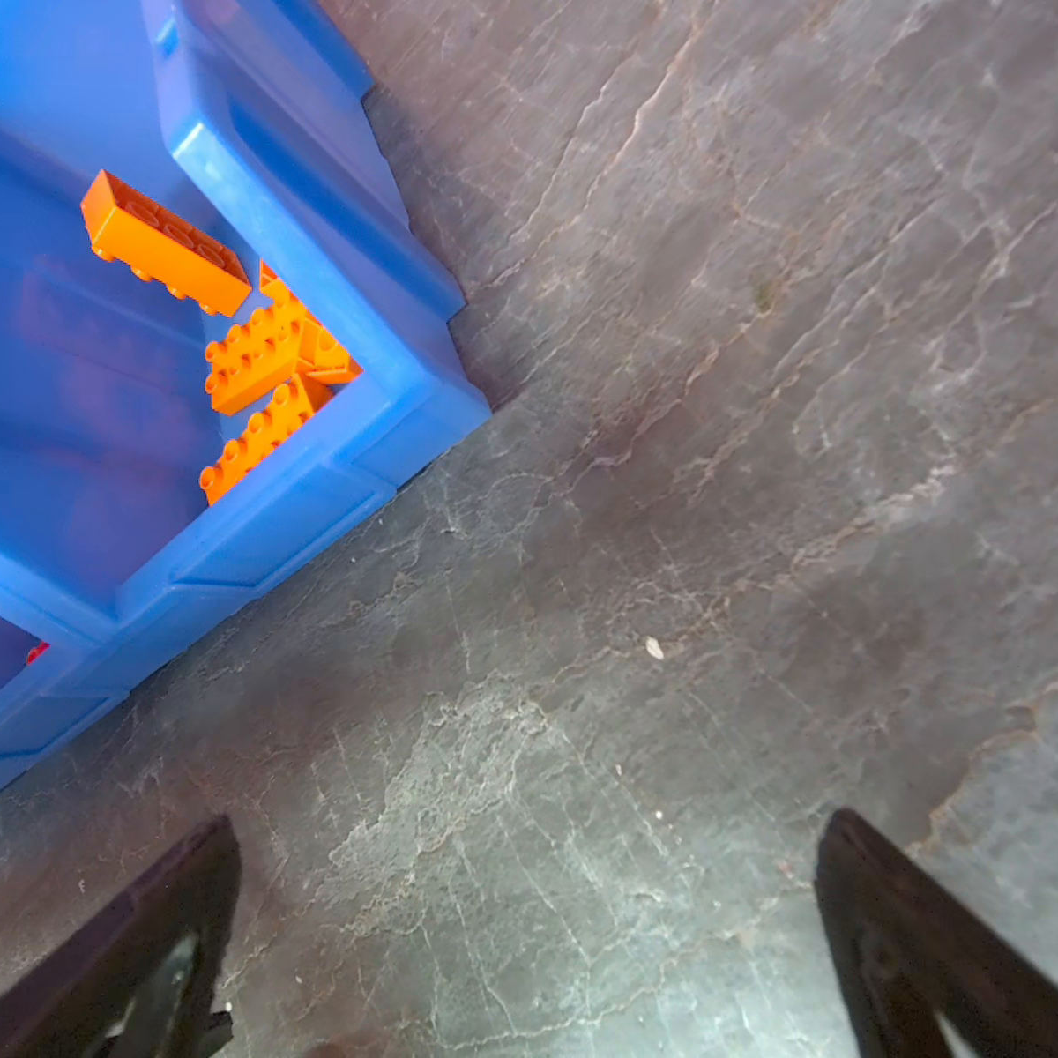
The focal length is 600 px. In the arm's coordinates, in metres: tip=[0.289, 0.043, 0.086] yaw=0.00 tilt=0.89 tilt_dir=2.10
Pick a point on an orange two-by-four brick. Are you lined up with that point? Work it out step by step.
Orange two-by-four brick: pixel (139, 233)
Spot straight below the gripper: (668, 785)
Offset right in the image ≈ -0.192 m
Offset up in the image ≈ 0.199 m
Image right, in the arm's axes = (cos(yaw), sin(yaw)) = (cos(0.00), sin(0.00)) = (1.000, 0.000)
Image up, in the arm's axes = (-sin(yaw), cos(yaw)) = (0.000, 1.000)
Move = offset right × image right + offset up × image up = -0.192 × (1.000, 0.000) + 0.199 × (0.000, 1.000) = (-0.192, 0.199) m
Goal = tip + move = (0.289, 0.043) + (-0.192, 0.199) = (0.097, 0.242) m
Distance to move = √((-0.192)² + 0.199²) = 0.277 m
Lined up (within 0.02 m)? 0.277 ≥ 0.02, so no
